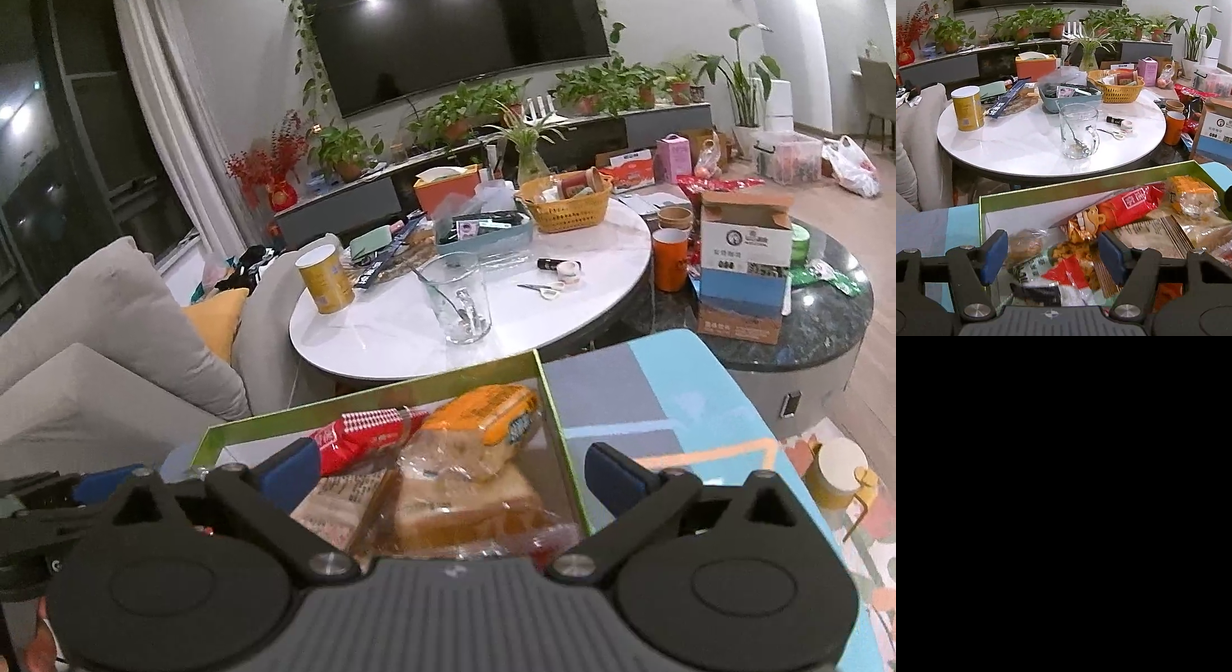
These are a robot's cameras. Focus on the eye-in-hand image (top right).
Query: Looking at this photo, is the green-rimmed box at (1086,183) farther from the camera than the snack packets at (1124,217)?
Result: yes
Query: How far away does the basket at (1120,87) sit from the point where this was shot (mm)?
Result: I'd estimate 817 mm.
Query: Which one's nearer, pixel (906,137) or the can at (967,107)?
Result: Pixel (906,137) is nearer the lens.
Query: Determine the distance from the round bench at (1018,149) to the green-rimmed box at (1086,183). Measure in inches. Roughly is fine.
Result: Just about 15 in.
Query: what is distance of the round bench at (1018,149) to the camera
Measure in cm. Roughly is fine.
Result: Maybe 64 cm.
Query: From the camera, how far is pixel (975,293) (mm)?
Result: 65 mm from the camera.
